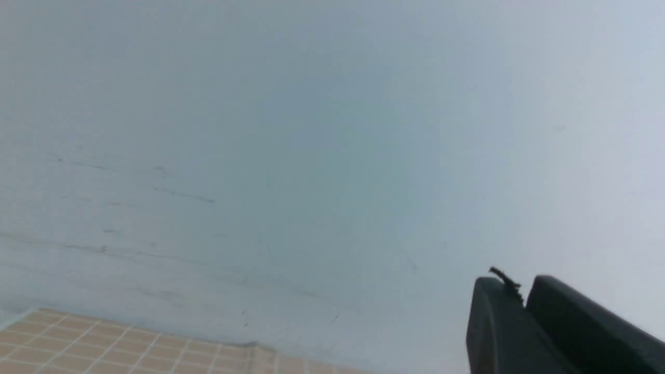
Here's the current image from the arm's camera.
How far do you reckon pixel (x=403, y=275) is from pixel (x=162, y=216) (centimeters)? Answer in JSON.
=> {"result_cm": 34.2}
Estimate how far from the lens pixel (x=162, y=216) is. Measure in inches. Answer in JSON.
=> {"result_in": 24.8}
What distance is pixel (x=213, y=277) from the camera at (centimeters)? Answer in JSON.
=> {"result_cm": 65.5}
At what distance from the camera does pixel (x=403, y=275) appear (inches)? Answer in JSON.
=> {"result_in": 26.5}
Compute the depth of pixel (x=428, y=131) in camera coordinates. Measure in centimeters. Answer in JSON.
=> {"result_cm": 62.4}
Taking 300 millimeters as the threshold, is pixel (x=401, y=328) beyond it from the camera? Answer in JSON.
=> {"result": true}
